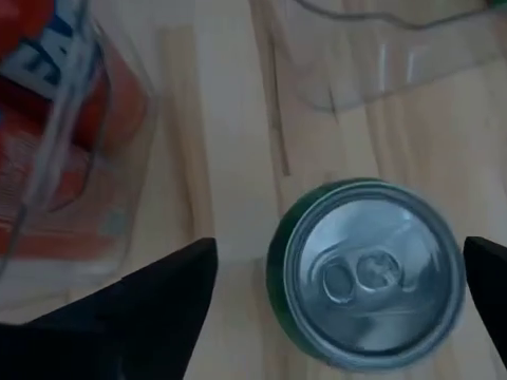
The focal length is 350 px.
Would pushing the red soda can at (70,232) away from the green can at (365,274) send it rightward in this image?
=> No
Turn the picture a quarter turn counterclockwise: would the green can at (365,274) be below or above the red soda can at (70,232)?
=> Above
